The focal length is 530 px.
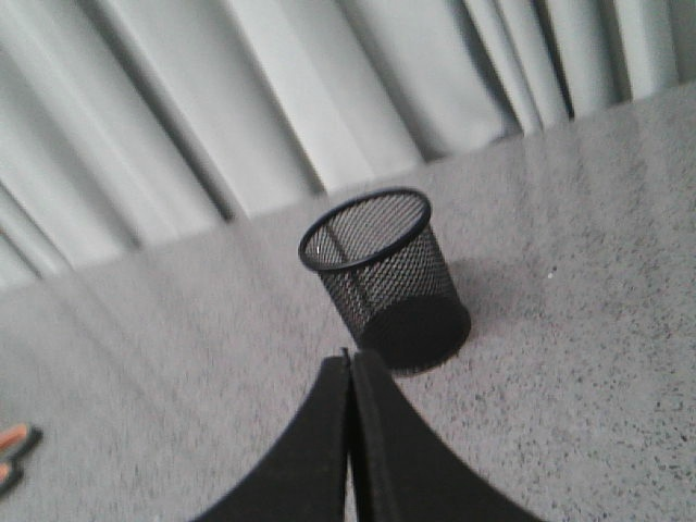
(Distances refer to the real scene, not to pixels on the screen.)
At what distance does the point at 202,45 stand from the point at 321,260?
389 mm

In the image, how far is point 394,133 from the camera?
63.0 cm

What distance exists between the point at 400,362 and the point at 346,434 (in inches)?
10.26

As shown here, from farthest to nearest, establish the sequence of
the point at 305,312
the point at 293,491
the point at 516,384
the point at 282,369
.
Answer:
the point at 305,312
the point at 282,369
the point at 516,384
the point at 293,491

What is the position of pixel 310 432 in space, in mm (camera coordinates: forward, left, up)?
(81, 6, -28)

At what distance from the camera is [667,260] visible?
33.8 centimetres

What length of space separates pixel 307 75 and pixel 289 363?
1.126 feet

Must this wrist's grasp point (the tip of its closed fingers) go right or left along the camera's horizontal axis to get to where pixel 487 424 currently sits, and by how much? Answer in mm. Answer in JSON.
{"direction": "right", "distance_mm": 73}

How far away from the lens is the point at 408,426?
0.268ft

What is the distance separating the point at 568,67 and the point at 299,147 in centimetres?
32.6

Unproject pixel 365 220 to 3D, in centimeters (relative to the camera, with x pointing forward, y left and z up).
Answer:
(37.2, -1.0, 2.1)

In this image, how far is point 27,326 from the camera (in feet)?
2.240

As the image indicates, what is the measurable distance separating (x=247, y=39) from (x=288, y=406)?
1.418ft

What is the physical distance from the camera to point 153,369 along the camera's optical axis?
476 millimetres

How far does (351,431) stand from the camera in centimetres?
8.8

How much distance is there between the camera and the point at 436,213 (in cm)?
51.0

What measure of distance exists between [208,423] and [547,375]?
23.5 centimetres

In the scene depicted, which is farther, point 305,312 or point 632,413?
point 305,312

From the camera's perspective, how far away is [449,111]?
0.627 metres

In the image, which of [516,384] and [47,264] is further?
[47,264]

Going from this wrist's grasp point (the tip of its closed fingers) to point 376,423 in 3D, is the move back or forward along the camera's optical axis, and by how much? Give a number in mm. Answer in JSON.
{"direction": "back", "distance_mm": 35}

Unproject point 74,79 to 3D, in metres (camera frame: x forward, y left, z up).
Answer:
(0.636, 0.329, 0.201)

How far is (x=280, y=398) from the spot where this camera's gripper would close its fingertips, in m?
0.273

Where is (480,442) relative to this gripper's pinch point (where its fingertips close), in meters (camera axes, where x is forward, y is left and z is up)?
(0.165, -0.067, -0.070)

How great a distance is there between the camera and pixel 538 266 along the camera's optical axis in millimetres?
382

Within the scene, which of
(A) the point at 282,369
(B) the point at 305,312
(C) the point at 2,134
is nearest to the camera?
(A) the point at 282,369

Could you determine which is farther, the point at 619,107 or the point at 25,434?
the point at 619,107
